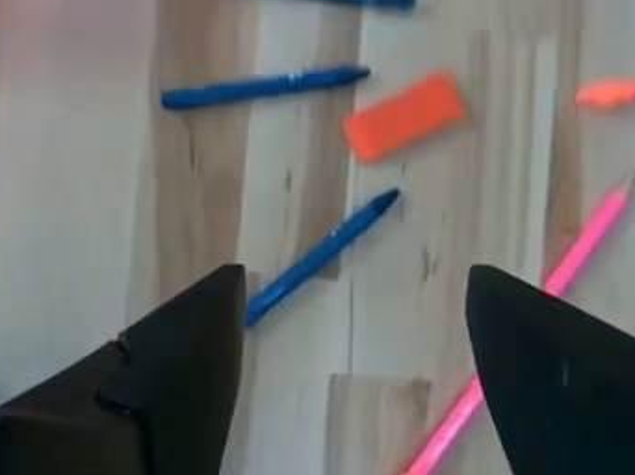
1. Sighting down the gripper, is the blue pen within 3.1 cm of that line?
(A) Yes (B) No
B
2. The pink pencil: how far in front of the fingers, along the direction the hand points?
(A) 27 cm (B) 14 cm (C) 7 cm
B
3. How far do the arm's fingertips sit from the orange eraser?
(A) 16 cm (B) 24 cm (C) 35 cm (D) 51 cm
A
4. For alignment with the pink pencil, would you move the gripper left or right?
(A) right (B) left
A
